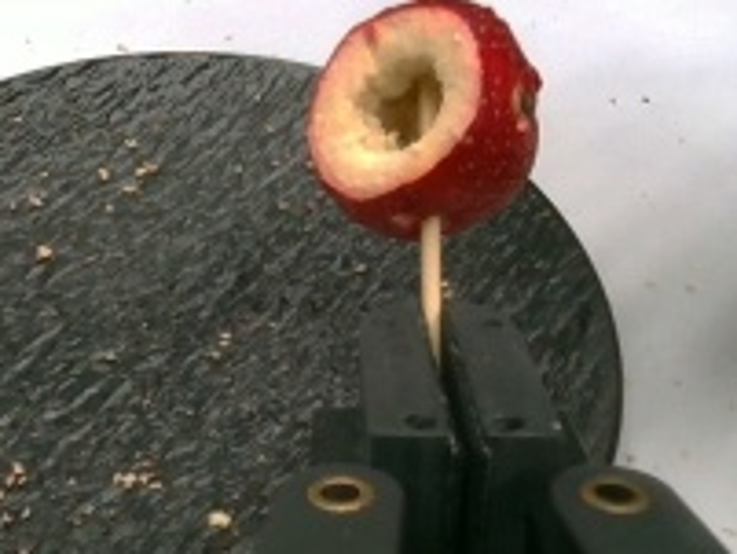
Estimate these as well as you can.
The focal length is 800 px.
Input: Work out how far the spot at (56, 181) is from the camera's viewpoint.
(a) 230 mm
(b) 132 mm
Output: (a)
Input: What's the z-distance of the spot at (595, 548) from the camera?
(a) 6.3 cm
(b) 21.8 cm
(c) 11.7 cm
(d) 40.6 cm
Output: (a)
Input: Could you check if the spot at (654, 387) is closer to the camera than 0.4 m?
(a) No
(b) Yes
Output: (b)
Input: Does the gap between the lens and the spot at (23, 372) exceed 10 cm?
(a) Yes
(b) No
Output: (a)
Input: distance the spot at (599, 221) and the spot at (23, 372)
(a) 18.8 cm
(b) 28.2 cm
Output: (a)
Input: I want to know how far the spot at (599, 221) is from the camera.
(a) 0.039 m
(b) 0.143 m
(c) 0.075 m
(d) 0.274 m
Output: (d)
